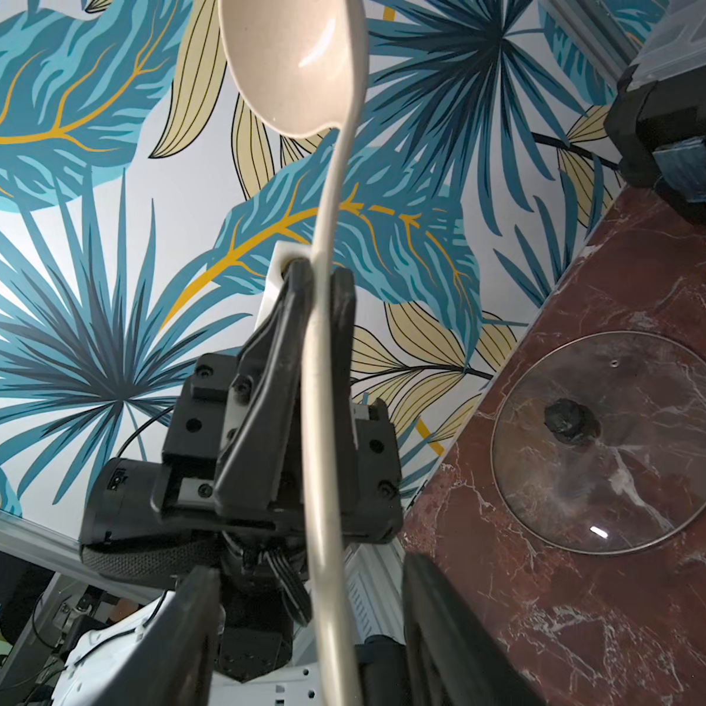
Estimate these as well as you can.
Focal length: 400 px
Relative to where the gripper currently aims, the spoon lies 0.3 inches left and 4.8 inches up.
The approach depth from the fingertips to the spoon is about 6.1 inches.
